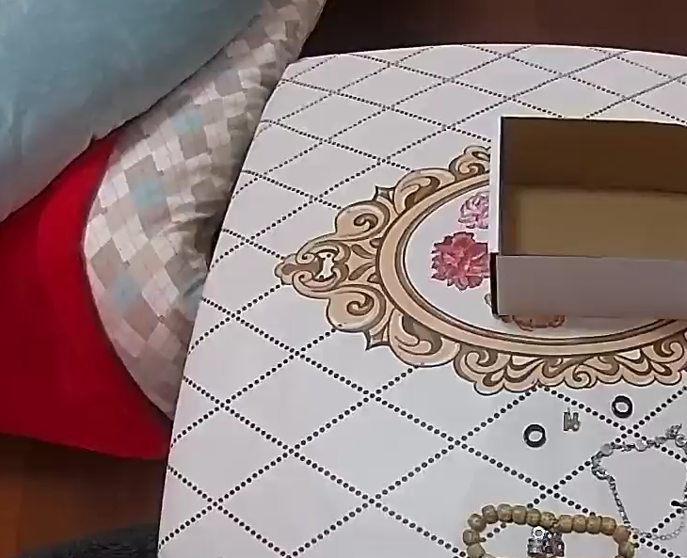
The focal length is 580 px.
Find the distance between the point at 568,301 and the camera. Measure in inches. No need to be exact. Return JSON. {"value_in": 14}
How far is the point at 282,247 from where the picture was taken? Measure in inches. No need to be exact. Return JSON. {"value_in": 18}
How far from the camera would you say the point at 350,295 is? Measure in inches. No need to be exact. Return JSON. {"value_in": 16}
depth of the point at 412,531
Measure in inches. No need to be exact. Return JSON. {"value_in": 12}
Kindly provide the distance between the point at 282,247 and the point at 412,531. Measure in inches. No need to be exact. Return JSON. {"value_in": 9}
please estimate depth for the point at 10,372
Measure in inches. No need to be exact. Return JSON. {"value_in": 22}
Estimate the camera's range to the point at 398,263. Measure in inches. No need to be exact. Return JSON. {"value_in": 16}
